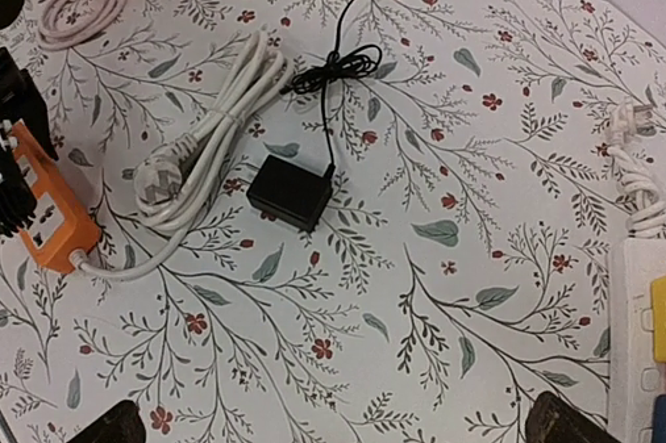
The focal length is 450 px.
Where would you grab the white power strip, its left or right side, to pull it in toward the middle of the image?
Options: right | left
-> left
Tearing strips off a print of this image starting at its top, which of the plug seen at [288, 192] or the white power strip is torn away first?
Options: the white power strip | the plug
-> the plug
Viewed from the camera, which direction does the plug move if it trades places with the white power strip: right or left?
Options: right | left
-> right
